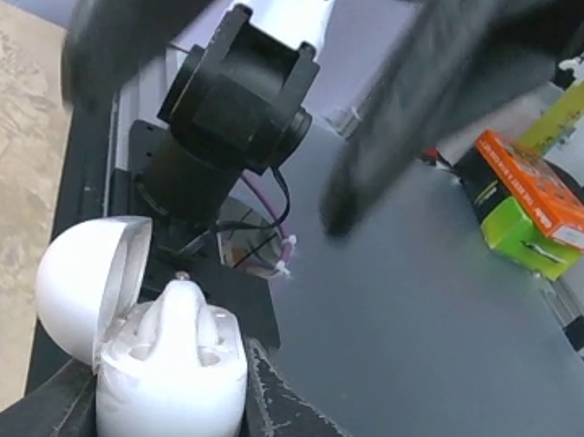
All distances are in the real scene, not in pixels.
The spot at 566,2 and the spot at 433,402 are 0.40 m apart.
The spot at 308,70 appears at a camera distance of 0.40 m.
Depth-wise, the spot at 496,431 exceeds the spot at 282,2 by 0.11 m.
From the lens, the spot at 114,199 is about 0.45 m away.
From the viewpoint of this photo, the spot at 566,2 is 0.13 m away.
